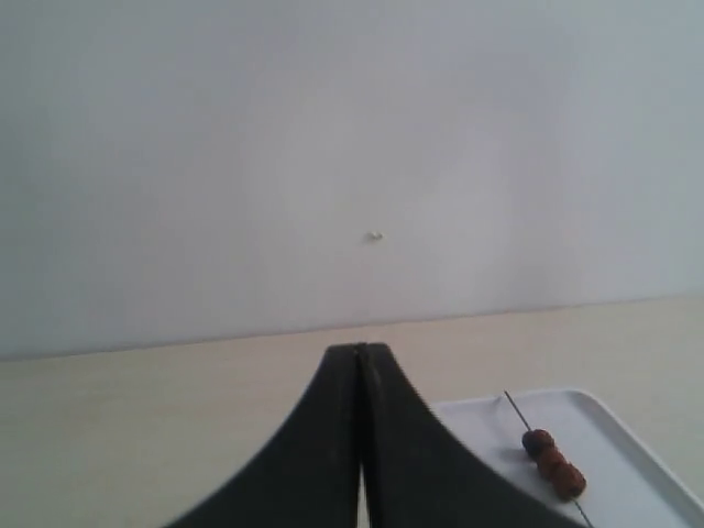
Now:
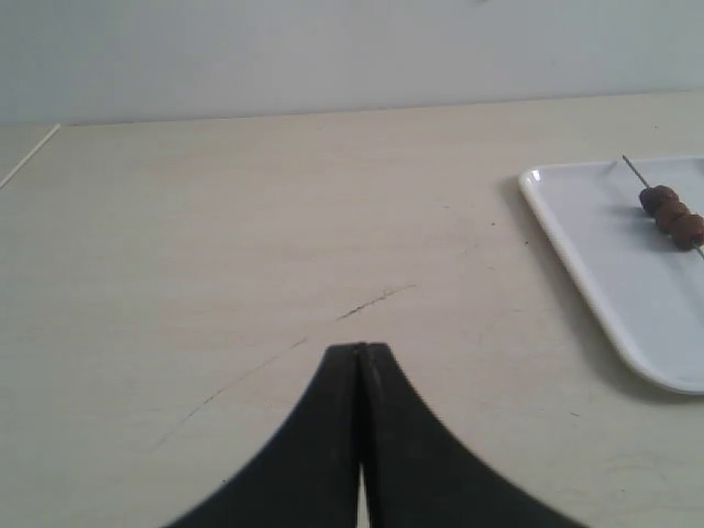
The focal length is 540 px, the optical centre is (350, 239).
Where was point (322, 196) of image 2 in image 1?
[228, 447]
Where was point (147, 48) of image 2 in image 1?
[57, 290]
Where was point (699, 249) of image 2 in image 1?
[575, 501]
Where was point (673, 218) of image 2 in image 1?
[552, 467]
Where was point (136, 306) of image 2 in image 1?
out of view
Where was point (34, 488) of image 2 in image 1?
out of view
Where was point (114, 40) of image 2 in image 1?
[23, 284]
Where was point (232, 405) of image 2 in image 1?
out of view
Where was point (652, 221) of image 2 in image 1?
[535, 466]
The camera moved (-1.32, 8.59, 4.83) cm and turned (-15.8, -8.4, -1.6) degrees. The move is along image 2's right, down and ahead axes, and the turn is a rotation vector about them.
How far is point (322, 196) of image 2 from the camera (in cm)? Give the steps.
Match in image 1: (228, 447)
Lens distortion: small
With the camera's turn undone = (228, 447) rotated by (15.8, 8.4, 1.6) degrees = (311, 284)
Disparity in y = 284 − 196 = 88 px
Pixels from centre = 284 − 239 = 45 px
Depth = (focal length × move down − pixels from centre × move ahead) / disparity = (540 × 8.59 − 45 × 4.83) / 88 = (4638.6 − 217.35) / 88 = 4421.25 / 88 = 50.2 cm
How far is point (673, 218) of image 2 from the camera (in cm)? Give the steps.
Match in image 1: (552, 467)
Lens distortion: small
With the camera's turn undone = (552, 467) rotated by (15.8, 8.4, 1.6) degrees = (624, 321)
Disparity in y = 321 − 218 = 103 px
Pixels from centre = 321 − 239 = 82 px
Depth = (focal length × move down − pixels from centre × move ahead) / disparity = (540 × 8.59 − 82 × 4.83) / 103 = (4638.6 − 396.06) / 103 = 4242.54 / 103 = 41.2 cm
